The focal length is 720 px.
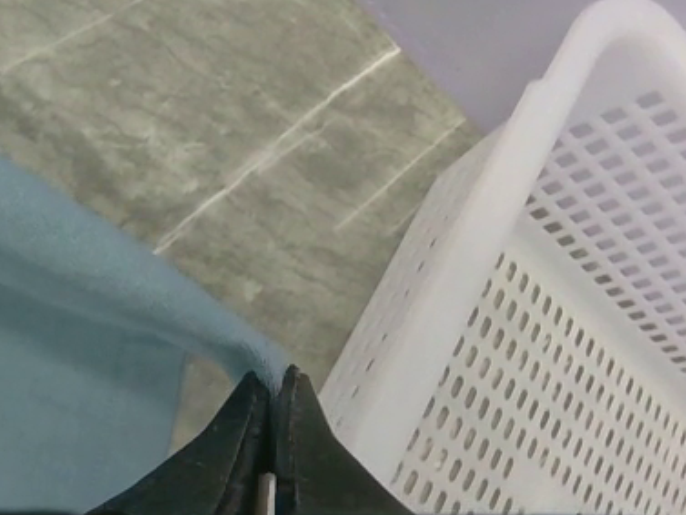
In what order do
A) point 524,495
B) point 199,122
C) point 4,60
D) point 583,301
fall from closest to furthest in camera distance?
point 4,60 < point 199,122 < point 524,495 < point 583,301

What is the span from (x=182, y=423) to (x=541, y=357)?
0.592ft

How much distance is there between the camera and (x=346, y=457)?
0.314 feet

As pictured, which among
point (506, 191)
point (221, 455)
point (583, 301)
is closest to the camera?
point (221, 455)

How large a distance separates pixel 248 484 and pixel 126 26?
0.215 m

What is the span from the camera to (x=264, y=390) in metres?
0.129

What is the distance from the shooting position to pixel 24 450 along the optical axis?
22.3cm

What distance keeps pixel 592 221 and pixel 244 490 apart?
10.77 inches

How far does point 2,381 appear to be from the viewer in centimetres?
22.1

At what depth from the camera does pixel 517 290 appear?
1.127 feet

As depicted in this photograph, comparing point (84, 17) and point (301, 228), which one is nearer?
point (84, 17)

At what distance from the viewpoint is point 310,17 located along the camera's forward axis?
301 millimetres

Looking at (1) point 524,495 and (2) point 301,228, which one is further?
(1) point 524,495

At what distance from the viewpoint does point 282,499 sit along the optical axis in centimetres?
8.2

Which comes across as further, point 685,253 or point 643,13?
point 685,253

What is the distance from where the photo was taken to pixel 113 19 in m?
0.255

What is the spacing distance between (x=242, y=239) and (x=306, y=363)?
5.6 cm

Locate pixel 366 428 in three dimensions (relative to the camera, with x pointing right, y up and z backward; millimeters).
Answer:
(6, -42, -175)

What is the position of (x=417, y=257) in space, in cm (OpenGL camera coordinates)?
(2.8, 0.0, -27.2)

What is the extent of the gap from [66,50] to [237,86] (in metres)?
0.065

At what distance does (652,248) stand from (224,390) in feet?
0.662

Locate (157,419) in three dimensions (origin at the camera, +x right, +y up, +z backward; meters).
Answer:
(-0.066, -0.057, -0.247)

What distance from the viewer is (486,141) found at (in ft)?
0.944
